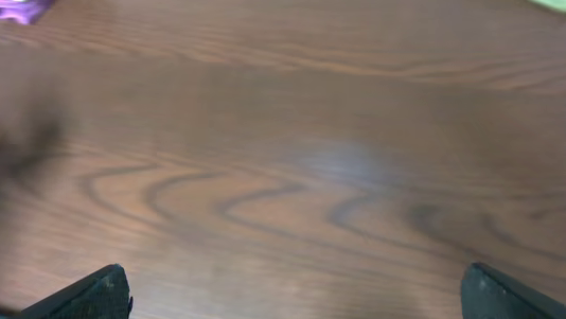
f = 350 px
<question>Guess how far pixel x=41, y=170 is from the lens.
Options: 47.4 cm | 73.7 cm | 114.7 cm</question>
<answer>47.4 cm</answer>
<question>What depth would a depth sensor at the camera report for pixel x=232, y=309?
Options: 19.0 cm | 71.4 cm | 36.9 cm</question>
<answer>36.9 cm</answer>
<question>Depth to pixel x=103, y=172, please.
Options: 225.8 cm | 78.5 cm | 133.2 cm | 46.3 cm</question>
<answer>46.3 cm</answer>
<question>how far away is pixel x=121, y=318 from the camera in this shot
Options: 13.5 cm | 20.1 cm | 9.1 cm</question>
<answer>9.1 cm</answer>
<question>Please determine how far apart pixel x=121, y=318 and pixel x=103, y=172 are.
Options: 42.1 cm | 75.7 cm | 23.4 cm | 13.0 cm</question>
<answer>42.1 cm</answer>
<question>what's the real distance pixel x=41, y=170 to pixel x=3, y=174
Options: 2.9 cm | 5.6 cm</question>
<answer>5.6 cm</answer>
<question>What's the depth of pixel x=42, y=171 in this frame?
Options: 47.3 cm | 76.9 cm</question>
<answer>47.3 cm</answer>
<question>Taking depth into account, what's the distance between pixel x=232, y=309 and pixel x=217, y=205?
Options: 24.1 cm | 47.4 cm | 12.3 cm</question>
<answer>12.3 cm</answer>
